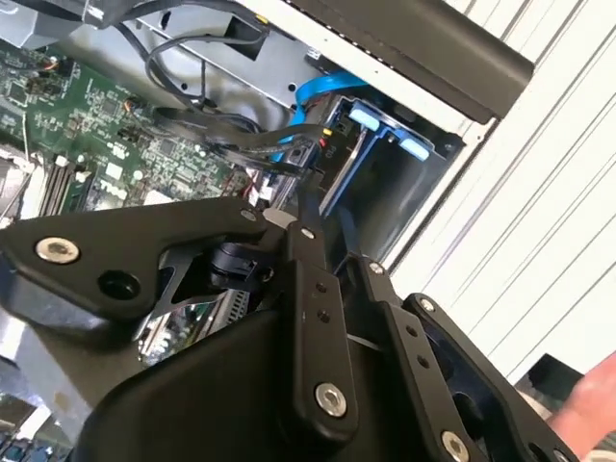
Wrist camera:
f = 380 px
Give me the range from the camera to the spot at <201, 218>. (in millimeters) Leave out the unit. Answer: 100
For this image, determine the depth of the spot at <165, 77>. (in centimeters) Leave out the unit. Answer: 34.4
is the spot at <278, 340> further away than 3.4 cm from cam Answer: Yes.
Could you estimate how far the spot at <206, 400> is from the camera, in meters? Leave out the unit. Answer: 0.063
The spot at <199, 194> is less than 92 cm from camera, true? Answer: Yes.
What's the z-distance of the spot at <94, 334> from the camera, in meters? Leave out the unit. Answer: 0.066
